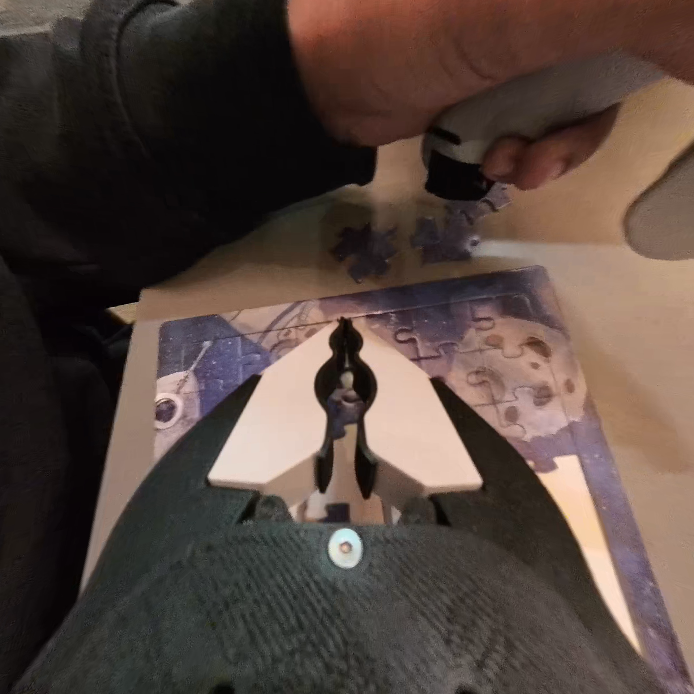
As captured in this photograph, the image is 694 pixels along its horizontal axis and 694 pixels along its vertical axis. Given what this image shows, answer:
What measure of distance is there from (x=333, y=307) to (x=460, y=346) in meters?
0.071

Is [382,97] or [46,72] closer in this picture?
[382,97]

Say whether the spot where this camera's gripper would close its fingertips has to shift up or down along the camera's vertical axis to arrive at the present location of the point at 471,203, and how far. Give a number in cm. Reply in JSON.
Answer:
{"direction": "up", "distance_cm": 7.1}

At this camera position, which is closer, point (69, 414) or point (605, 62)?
point (605, 62)

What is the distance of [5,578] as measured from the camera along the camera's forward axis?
12.6cm

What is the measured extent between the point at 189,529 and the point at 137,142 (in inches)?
5.73

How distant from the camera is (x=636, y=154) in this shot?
173 mm

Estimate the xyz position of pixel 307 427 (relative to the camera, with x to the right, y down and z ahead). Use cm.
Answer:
(-1.0, 2.1, 7.7)

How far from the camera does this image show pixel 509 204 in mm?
170

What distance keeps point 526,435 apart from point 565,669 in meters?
0.115

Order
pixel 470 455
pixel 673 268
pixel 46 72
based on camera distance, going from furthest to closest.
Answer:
pixel 673 268 > pixel 46 72 > pixel 470 455

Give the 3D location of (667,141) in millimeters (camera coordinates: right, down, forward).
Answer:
(191, -122, 174)

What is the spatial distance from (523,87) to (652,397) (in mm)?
146

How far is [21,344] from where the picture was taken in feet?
0.460

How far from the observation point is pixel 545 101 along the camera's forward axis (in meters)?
0.091

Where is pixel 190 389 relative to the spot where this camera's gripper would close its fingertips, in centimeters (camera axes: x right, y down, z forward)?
(-8.3, 3.7, 0.3)

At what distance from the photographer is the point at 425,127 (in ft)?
0.406

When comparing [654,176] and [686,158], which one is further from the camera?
[654,176]

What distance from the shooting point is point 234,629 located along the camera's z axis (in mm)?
41

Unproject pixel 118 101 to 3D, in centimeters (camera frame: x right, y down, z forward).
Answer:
(-8.9, -9.5, 11.3)

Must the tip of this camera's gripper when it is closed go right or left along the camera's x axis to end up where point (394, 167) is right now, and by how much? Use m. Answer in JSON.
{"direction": "right", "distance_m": 0.030}

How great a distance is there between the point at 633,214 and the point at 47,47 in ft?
0.818

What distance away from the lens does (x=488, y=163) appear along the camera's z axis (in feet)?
0.363

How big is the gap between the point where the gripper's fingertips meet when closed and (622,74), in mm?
121

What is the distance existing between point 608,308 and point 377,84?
0.153m

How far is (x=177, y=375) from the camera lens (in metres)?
0.158

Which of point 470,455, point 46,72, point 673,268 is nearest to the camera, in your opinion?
point 470,455
